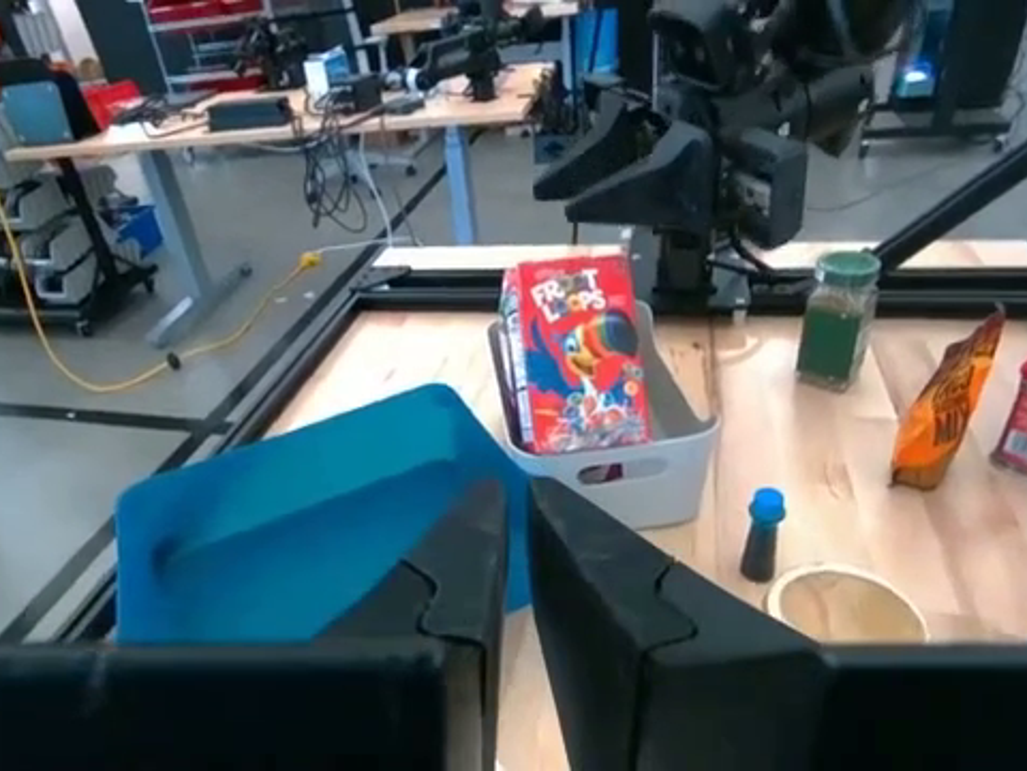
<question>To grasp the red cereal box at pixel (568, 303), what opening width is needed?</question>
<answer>~7.8 cm</answer>
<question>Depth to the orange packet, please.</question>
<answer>~44.9 cm</answer>
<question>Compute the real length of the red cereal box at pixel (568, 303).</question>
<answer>~11.7 cm</answer>
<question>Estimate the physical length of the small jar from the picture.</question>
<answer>~11.3 cm</answer>
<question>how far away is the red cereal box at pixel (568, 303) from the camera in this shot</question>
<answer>~43.0 cm</answer>
